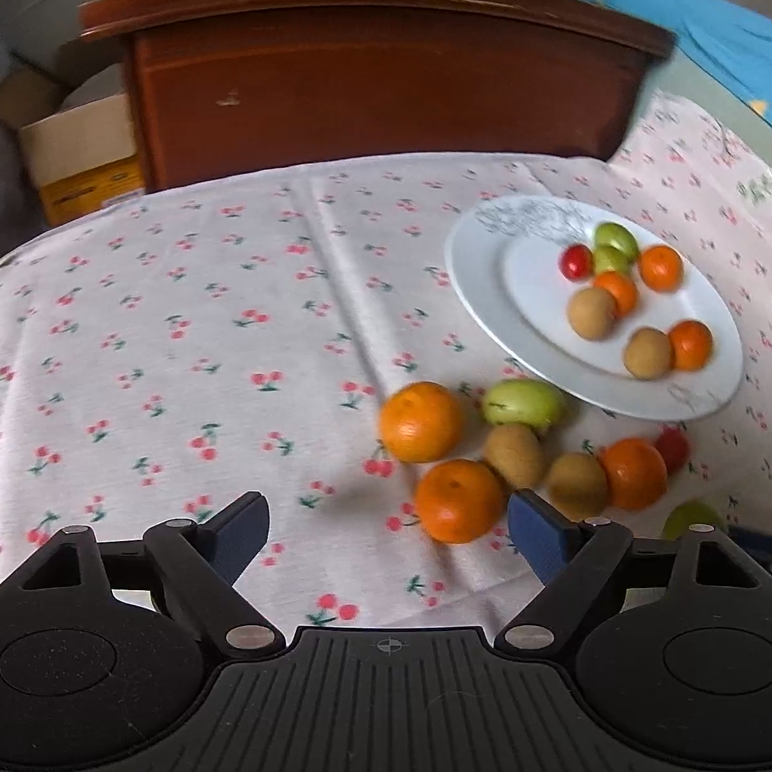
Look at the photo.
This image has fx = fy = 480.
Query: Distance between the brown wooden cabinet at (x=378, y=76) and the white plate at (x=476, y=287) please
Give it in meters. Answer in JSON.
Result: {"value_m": 0.191}
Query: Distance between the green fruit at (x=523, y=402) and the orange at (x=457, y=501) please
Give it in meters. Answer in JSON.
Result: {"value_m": 0.057}
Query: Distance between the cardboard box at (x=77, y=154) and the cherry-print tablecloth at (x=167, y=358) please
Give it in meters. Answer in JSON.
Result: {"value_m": 0.316}
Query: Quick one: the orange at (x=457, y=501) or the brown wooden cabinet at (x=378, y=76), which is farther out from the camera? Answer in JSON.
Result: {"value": "brown wooden cabinet"}
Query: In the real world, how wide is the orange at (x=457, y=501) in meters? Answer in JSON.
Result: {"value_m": 0.035}
